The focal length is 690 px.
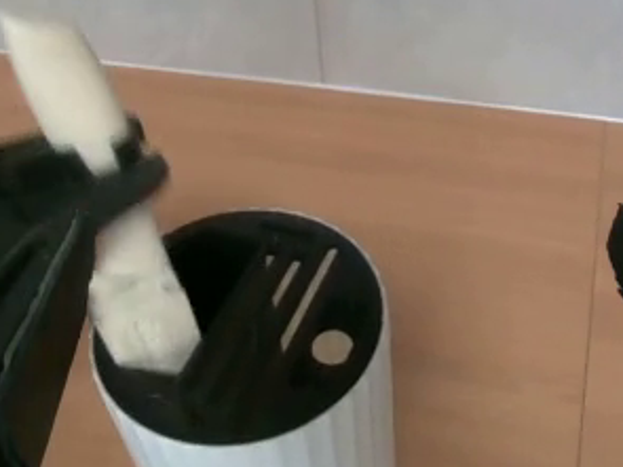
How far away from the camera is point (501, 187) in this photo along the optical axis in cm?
69.5

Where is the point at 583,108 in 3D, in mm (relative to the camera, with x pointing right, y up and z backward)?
(282, 129, -719)

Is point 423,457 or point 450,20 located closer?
point 423,457

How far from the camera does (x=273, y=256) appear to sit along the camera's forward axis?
1.216 ft

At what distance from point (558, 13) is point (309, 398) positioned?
1.622ft

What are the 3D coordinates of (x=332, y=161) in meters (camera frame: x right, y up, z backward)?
(0.023, 0.078, -0.757)

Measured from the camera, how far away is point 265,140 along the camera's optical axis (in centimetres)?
79.3

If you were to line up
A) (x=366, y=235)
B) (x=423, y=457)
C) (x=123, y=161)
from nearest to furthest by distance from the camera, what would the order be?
(x=123, y=161)
(x=423, y=457)
(x=366, y=235)

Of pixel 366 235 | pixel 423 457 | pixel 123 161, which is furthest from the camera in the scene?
pixel 366 235

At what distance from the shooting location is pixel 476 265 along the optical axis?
63.4cm

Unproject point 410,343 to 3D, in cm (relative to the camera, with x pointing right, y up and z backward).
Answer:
(8.3, -9.2, -57.7)

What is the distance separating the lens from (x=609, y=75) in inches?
26.78

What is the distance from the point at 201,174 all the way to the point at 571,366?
43.1 cm

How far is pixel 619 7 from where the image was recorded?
63.3 cm

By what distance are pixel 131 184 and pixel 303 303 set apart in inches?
4.80

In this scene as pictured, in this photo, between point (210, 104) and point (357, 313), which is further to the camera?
point (210, 104)

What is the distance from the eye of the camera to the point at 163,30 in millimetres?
837

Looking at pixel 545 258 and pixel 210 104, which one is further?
pixel 210 104

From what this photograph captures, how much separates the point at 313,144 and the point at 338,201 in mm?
91

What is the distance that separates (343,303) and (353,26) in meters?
0.471

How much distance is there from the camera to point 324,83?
81.8 cm

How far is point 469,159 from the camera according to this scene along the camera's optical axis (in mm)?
724

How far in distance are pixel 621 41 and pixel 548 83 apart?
3.16 inches
